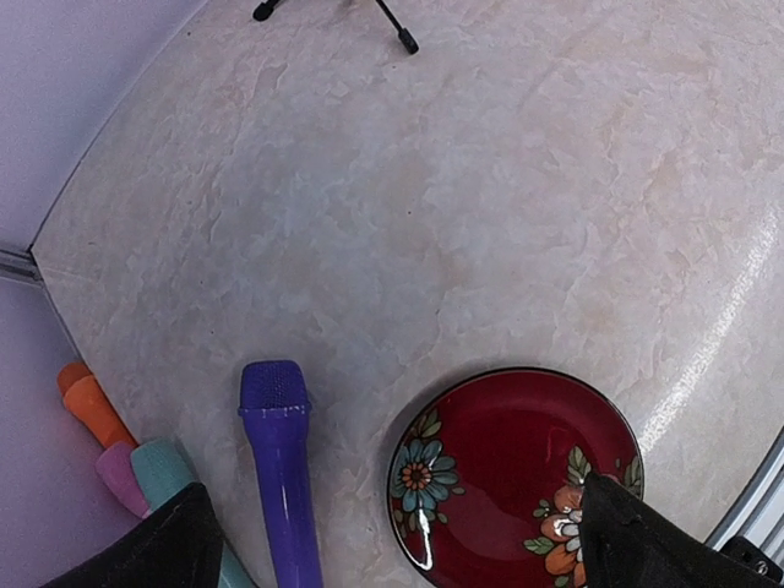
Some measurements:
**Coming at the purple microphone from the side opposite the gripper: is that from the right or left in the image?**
left

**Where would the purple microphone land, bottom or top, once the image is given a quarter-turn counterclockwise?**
bottom

